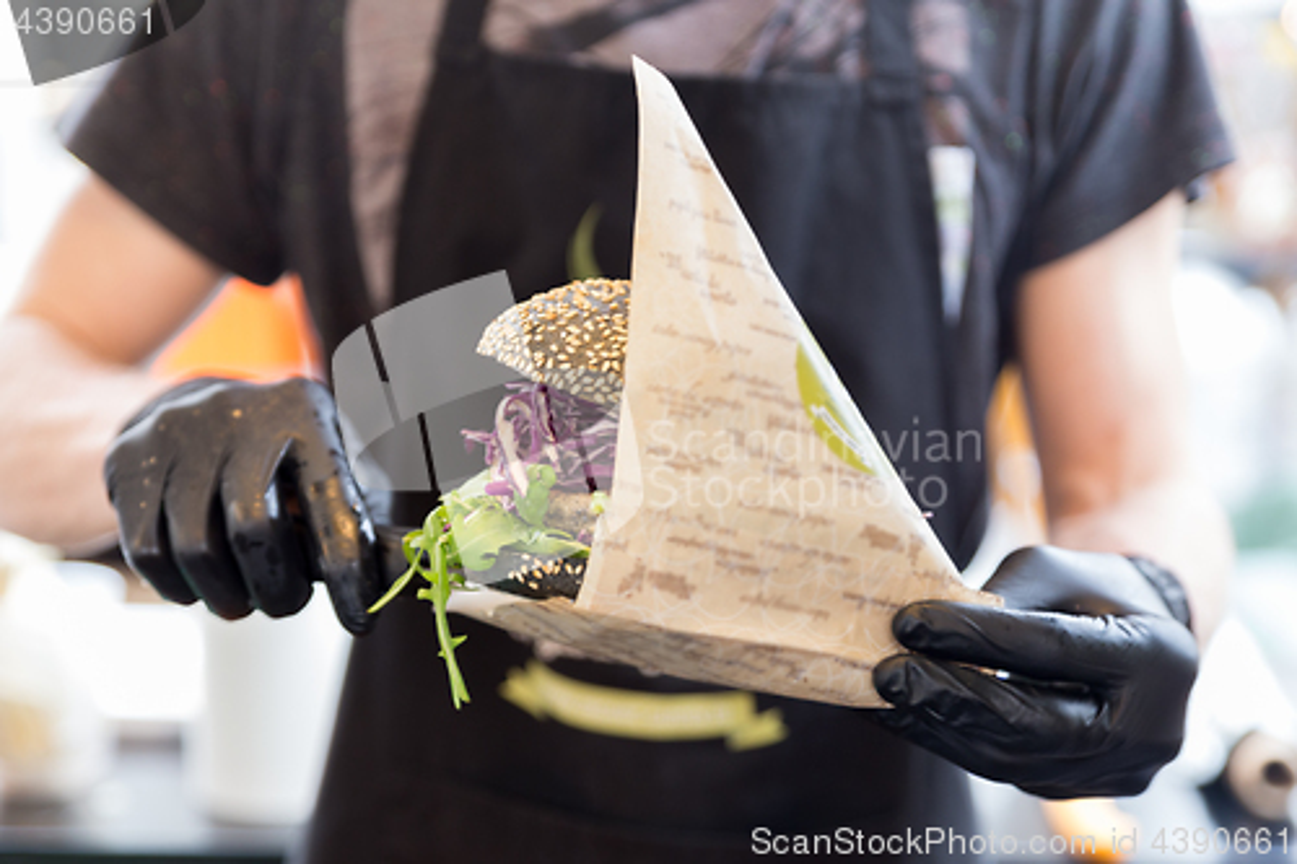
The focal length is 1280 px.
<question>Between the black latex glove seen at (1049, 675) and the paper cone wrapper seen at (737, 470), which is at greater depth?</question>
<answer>The black latex glove is farther.</answer>
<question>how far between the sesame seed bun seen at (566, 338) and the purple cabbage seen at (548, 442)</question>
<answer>35mm or so.</answer>
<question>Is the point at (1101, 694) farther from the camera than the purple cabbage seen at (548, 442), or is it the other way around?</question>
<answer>That would be the point at (1101, 694).</answer>
